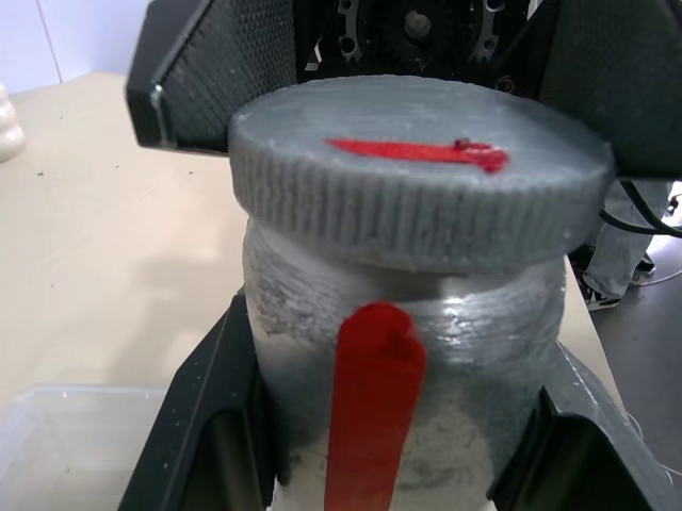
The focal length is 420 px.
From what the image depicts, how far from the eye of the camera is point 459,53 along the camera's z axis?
0.345 feet

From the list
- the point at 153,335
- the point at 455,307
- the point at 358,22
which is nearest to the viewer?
the point at 455,307

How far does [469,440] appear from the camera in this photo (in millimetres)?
59

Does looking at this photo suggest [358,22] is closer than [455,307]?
No

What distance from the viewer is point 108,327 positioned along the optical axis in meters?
0.283

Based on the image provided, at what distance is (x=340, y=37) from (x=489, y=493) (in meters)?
0.103

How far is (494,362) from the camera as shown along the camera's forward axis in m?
0.055

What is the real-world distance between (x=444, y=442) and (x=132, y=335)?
267mm

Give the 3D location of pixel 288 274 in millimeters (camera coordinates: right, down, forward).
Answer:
(-7, 2, 56)

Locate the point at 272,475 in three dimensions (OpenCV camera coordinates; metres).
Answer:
(-0.011, 0.036, 0.068)

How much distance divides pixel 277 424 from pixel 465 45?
9.6 centimetres

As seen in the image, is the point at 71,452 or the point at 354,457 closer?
the point at 354,457

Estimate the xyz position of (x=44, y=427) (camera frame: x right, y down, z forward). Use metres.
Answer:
(-0.150, 0.087, 0.212)

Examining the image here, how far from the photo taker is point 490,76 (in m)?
0.101

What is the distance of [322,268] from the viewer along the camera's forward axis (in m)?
0.054

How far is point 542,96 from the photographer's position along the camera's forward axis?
7.9 cm

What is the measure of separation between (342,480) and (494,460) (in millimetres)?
23

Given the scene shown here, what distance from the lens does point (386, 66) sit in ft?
0.357

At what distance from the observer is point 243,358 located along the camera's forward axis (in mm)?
65

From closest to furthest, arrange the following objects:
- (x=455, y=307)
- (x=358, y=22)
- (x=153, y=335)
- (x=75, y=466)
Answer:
(x=455, y=307) < (x=358, y=22) < (x=75, y=466) < (x=153, y=335)

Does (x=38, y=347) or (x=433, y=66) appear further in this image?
(x=38, y=347)

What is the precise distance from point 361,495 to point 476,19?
0.342 ft
